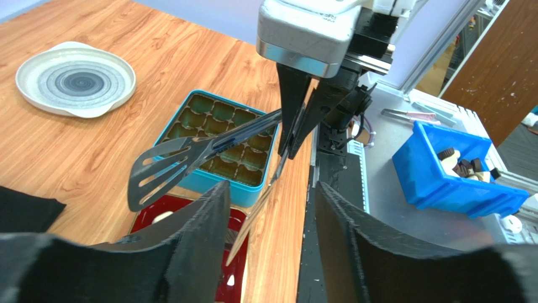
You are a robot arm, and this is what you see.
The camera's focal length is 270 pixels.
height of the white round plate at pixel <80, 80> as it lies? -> 24 mm
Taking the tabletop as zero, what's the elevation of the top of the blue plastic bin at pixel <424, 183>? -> 108 mm
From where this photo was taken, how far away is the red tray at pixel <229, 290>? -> 371 mm
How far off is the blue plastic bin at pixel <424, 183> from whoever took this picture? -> 543 mm
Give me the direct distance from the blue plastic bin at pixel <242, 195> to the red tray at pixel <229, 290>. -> 138 mm
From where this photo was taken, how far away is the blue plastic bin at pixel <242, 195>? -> 435 mm
